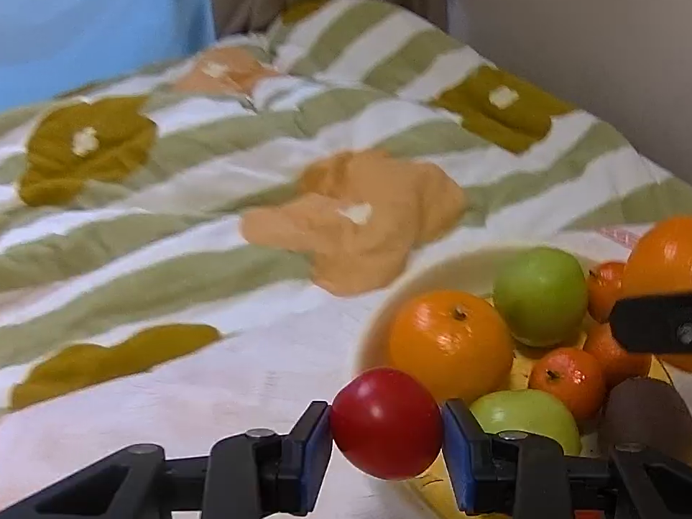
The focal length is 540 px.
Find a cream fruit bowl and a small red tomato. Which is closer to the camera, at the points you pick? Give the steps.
Cream fruit bowl: at (373, 331), depth ~ 26.1 cm
Small red tomato: at (387, 422), depth ~ 13.7 cm
Depths: 13.7 < 26.1
Closer: small red tomato
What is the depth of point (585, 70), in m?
1.013
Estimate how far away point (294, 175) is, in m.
0.707
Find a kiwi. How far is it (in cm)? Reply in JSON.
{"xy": [649, 428], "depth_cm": 21.6}
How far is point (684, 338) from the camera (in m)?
0.124
